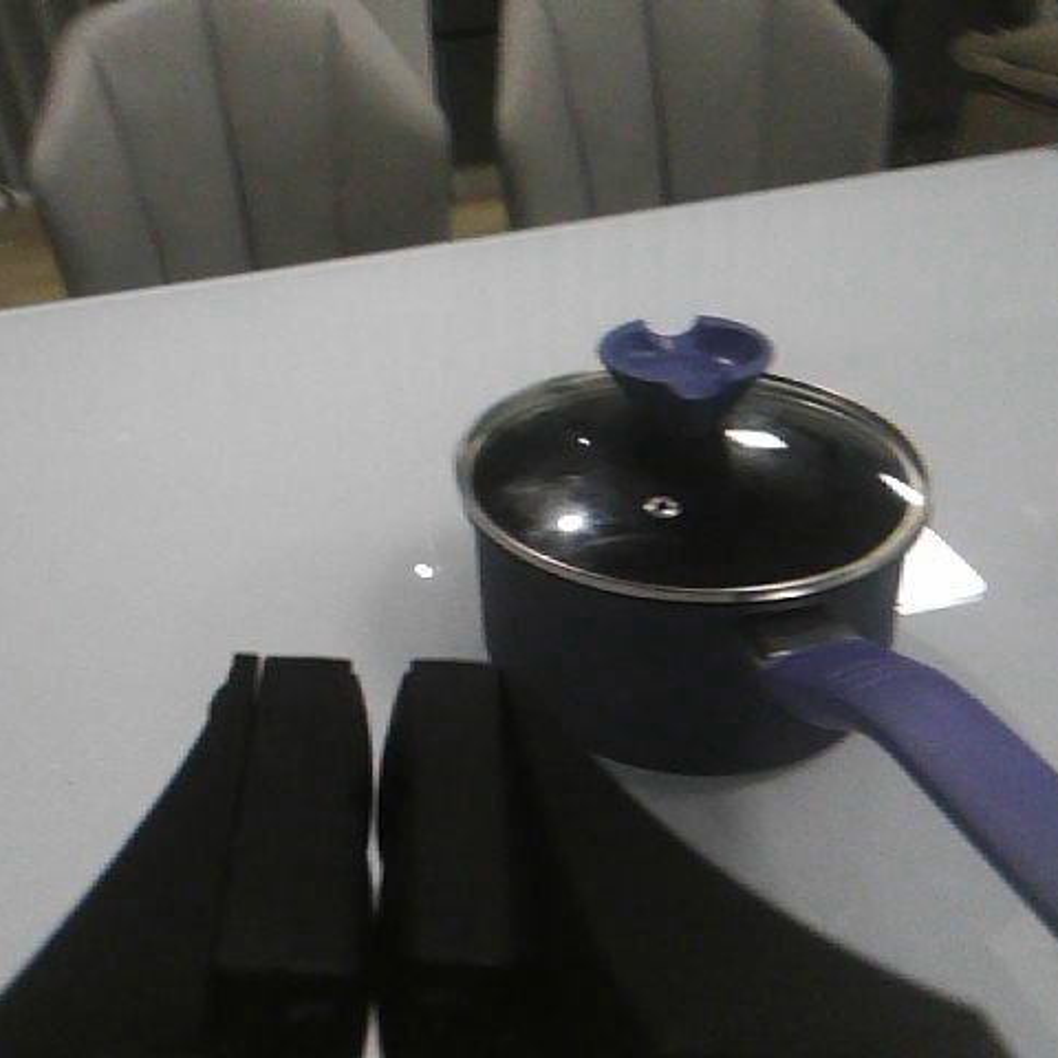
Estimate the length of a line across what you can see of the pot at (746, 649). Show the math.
True size ≈ 14.3 cm
Edge pixels: (747, 770), (895, 428)
Apparent size = √((895 − 747)² + (770 − 428)²) = 373 px
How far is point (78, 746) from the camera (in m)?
0.442
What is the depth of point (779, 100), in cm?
133.0
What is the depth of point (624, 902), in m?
0.075
